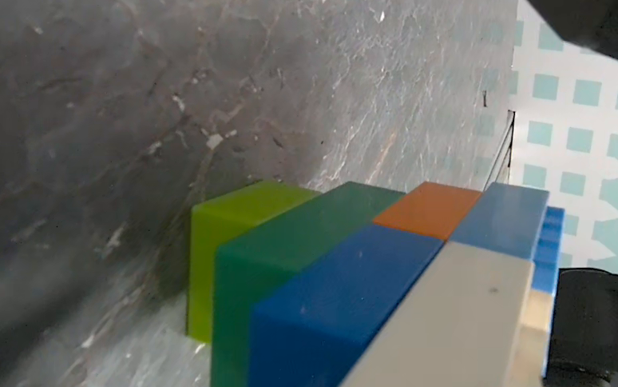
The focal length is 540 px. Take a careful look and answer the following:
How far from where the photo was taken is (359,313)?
9.5 cm

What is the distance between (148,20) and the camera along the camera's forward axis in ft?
0.356

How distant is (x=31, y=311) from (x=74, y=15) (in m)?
0.047

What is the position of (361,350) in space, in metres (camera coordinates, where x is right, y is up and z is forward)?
(0.009, -0.023, 0.088)

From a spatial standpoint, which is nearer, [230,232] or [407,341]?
[407,341]

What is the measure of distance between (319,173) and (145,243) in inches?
3.16

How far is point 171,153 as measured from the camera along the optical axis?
0.399 feet

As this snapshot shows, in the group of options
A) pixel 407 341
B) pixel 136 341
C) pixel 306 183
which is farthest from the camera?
pixel 306 183

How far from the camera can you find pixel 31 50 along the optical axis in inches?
3.51

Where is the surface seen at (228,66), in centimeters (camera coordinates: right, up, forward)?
(-1.9, 2.9, 13.3)

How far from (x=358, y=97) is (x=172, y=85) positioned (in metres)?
0.103

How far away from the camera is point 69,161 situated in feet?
0.327

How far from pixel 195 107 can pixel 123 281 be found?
38 millimetres

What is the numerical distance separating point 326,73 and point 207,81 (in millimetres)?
62

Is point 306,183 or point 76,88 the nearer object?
point 76,88

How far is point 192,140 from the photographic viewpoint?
0.126 meters

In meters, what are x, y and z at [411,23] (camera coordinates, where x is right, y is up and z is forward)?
(0.050, 0.077, 0.248)

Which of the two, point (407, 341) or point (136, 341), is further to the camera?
point (136, 341)

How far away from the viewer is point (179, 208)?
0.416 ft

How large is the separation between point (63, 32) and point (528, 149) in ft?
2.169

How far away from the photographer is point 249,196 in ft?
0.470

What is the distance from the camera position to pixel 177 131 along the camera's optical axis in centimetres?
12.2

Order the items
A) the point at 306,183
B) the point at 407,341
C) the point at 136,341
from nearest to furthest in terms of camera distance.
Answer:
1. the point at 407,341
2. the point at 136,341
3. the point at 306,183
